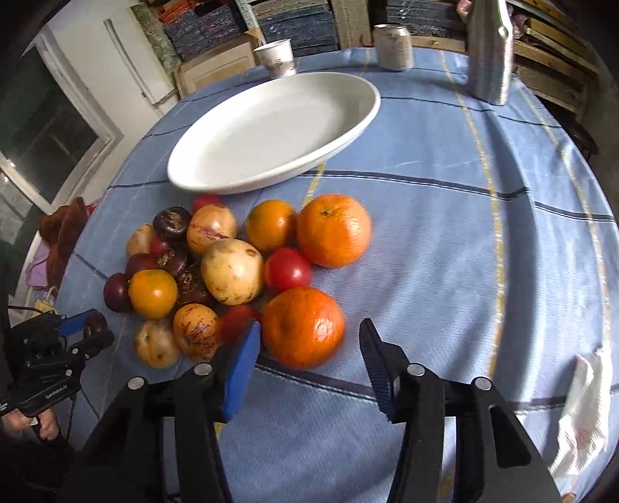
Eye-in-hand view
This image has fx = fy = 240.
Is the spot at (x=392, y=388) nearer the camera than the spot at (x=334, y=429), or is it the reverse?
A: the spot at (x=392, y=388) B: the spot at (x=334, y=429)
A

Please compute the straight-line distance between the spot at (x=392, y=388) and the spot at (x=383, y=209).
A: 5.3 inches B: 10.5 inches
A

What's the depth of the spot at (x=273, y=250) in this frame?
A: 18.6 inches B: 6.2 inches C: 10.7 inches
B

